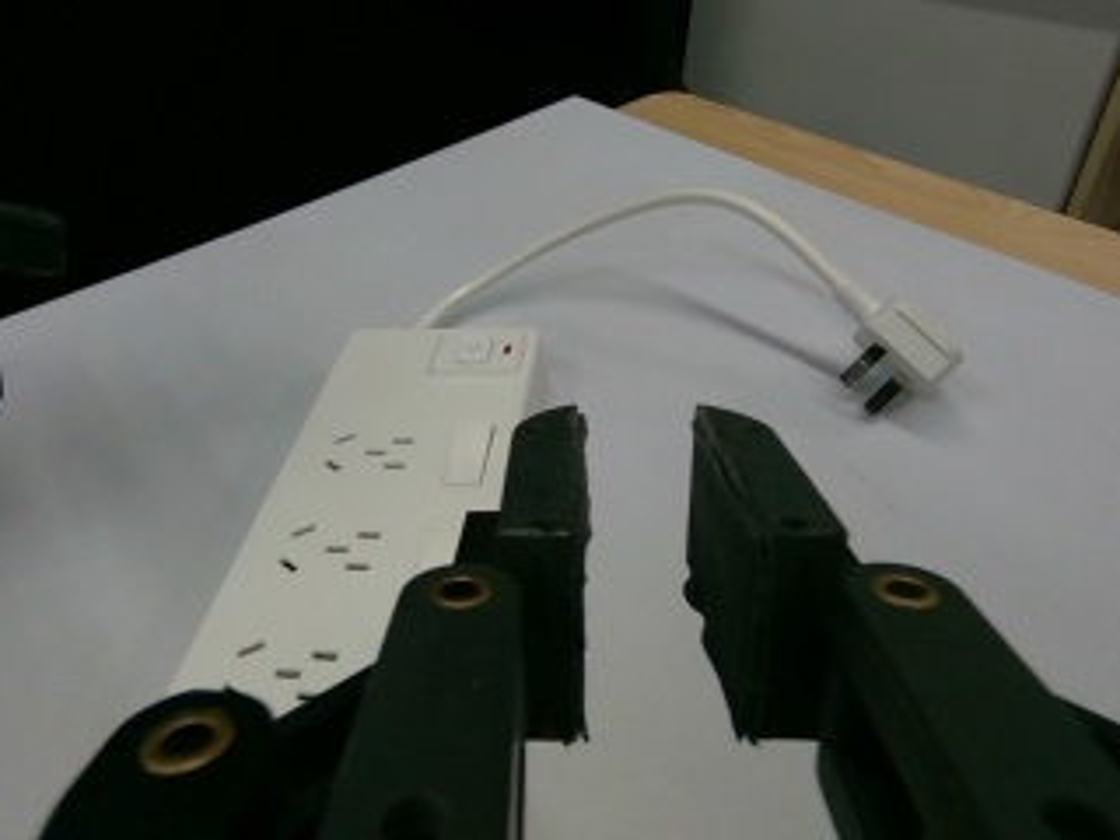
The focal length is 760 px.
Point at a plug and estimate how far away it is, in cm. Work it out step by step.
Pixel: (911, 355)
Endpoints: (856, 388), (934, 323)
Span in pixels = sqrt((934 - 856)**2 + (388 - 323)**2) = 102 px
Actual span ~ 3.9 cm
Depth = focal length * actual span / span in pixels = 760 * 3.9 / 102 = 29.1 cm
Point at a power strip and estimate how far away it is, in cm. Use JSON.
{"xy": [397, 456], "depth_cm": 27.3}
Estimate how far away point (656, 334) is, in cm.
35.2
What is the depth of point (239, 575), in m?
0.24
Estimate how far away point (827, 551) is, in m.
0.07
